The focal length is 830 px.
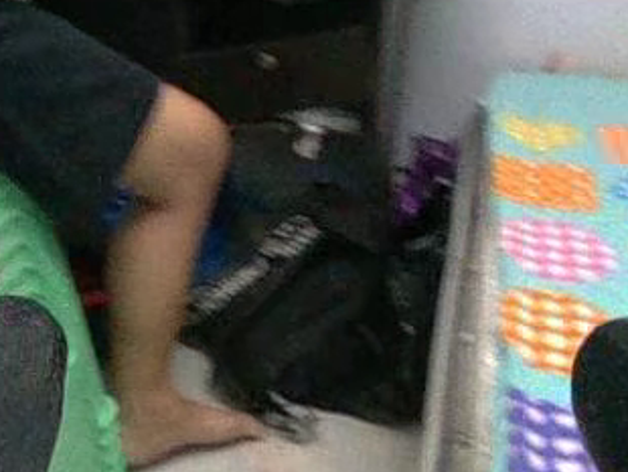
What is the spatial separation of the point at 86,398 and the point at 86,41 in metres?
0.412

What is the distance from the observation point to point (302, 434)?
1.221m

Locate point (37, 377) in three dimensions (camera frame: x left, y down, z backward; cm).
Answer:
(3.0, 1.6, -8.8)

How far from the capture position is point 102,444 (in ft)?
3.322

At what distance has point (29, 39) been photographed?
0.833 meters

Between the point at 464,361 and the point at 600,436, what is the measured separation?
68.2cm

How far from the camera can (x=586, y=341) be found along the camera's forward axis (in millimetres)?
103

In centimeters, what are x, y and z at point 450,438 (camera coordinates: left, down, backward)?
(-11.5, 17.2, -69.8)

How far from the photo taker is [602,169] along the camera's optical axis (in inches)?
44.37

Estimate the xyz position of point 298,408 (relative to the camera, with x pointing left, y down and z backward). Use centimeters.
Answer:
(2.3, 25.1, -119.2)

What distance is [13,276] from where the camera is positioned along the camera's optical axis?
83.7 cm

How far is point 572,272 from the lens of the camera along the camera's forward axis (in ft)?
2.901

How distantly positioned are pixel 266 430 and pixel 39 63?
641 millimetres

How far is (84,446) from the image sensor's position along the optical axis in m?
0.976

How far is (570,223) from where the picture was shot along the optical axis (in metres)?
0.984

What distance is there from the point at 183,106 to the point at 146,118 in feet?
0.188
